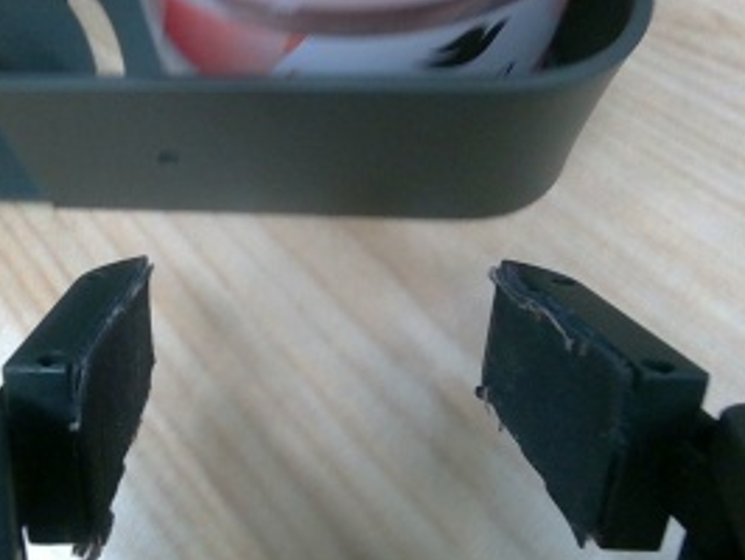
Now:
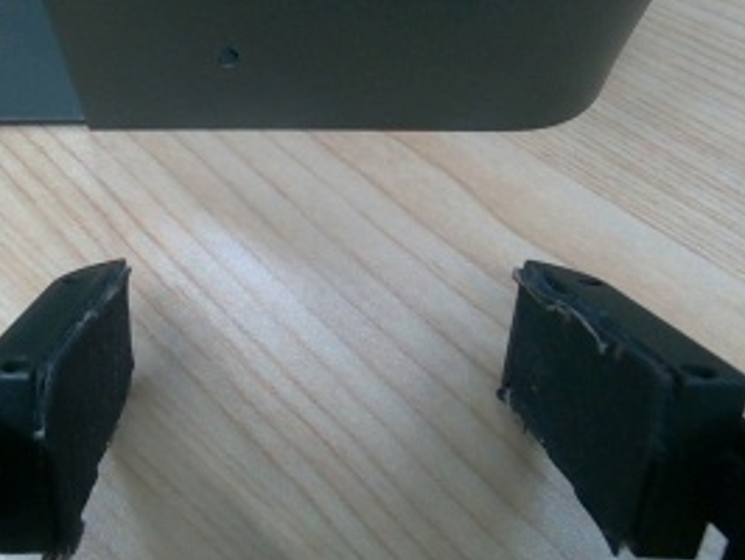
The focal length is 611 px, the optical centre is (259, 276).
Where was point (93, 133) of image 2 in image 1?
[58, 211]
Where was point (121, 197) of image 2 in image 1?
hidden
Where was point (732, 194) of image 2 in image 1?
[678, 298]
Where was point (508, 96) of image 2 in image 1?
[449, 193]
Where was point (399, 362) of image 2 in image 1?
[312, 464]
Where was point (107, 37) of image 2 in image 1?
[54, 141]
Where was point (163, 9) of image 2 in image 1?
[101, 121]
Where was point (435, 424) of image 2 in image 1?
[338, 529]
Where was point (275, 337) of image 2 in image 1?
[200, 431]
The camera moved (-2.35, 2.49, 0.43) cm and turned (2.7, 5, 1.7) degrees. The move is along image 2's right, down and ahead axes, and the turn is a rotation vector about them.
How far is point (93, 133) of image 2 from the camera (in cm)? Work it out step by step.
Match in image 1: (58, 211)
Lens distortion: small
With the camera's turn undone = (58, 211) rotated by (-2.7, -5, -1.7) degrees = (-4, 245)
Parallax in y = 245 - 133 = 112 px
Pixels from centre = 245 - 276 = -31 px
Depth = (focal length * move down - pixels from centre * move ahead) / parallax = (611 * 2.49 - (-31) * 0.43) / 112 = (1521.39 - (-13.33)) / 112 = 1534.72 / 112 = 13.7 cm
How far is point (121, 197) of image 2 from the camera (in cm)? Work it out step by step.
Match in image 1: hidden, so can't triangulate
Depth ≈ 12.7 cm
